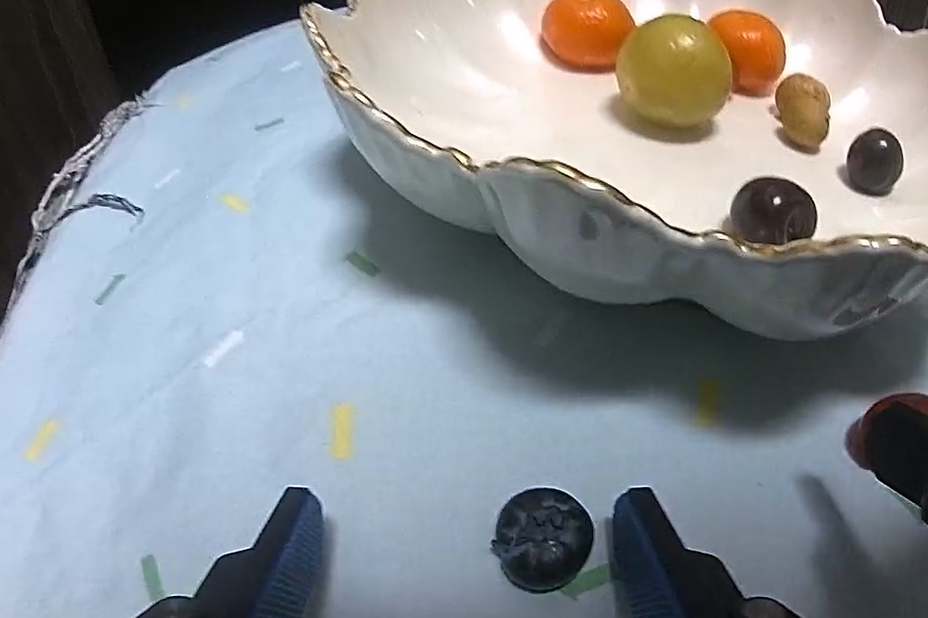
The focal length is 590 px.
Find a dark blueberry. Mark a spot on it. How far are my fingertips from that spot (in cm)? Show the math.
Where the fingertips would meet: pixel (464, 502), depth ≈ 13.1 cm
Dark blueberry: pixel (544, 540), depth ≈ 11.6 cm
Ahead = object depth - fingertip depth = 11.6 - 13.1 = -1.5 cm
Right of the fingertips ≈ 1.7 cm
Down from the fingertips ≈ 0.5 cm
Total distance = √(ahead² + right² + down²) = √((-1.5)² + 1.7² + 0.5²) = 2.3 cm
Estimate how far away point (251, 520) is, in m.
0.130
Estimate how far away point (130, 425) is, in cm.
14.7
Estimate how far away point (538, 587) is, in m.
0.116
